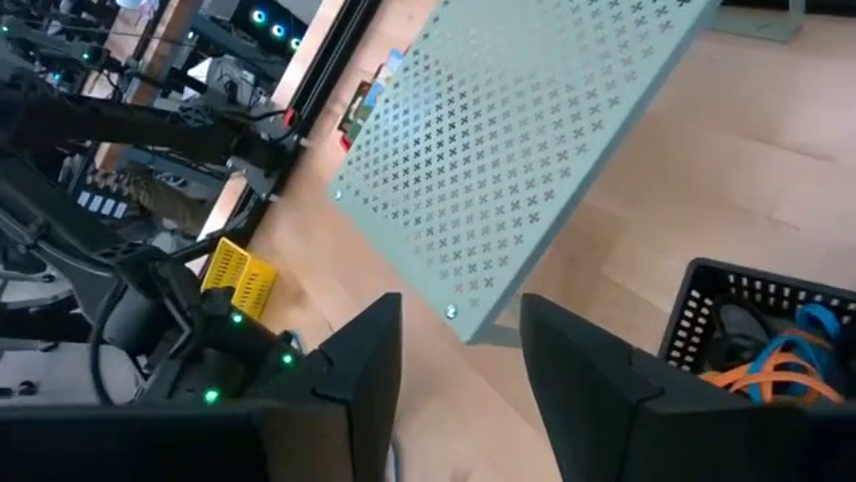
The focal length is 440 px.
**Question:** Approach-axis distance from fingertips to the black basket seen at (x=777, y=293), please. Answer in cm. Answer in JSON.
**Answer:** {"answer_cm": 13.6}

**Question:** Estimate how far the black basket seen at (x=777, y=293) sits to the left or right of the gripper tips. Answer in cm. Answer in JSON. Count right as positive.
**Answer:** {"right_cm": 20.1}

